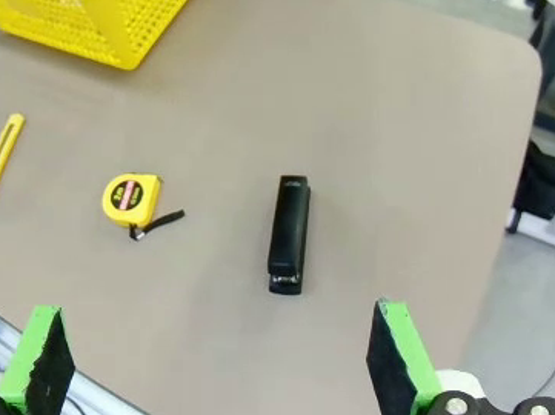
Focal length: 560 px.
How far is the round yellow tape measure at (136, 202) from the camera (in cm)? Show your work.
Physical size ≈ 7.1 cm
Edge pixels: (119, 177), (154, 227)
Apparent size = √((154 - 119)² + (227 - 177)²) = 61 px
Depth = focal length · physical size / apparent size = 560 · 7.1 / 61 = 65.2 cm
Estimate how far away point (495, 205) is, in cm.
54.5
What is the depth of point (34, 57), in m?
0.794
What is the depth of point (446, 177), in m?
0.573
